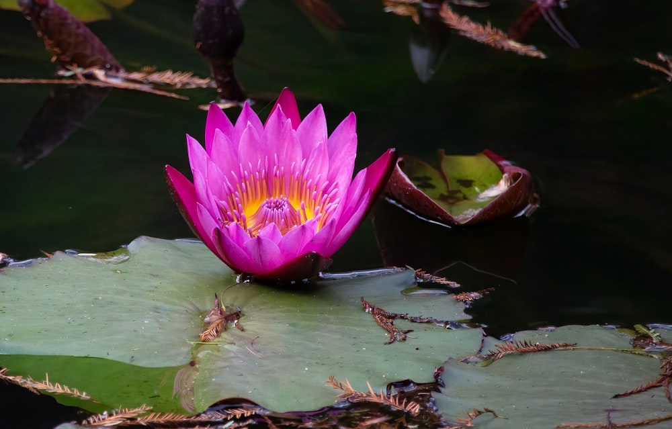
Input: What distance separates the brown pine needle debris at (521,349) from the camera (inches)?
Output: roughly 18.1 inches
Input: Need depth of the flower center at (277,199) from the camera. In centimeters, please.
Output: roughly 51.0 centimeters
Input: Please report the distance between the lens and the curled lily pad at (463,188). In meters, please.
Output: roughly 0.617 meters
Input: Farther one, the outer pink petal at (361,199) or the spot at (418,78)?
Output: the spot at (418,78)
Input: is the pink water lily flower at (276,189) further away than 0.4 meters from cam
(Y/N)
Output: Y
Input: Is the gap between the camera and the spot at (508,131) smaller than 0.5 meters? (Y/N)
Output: N
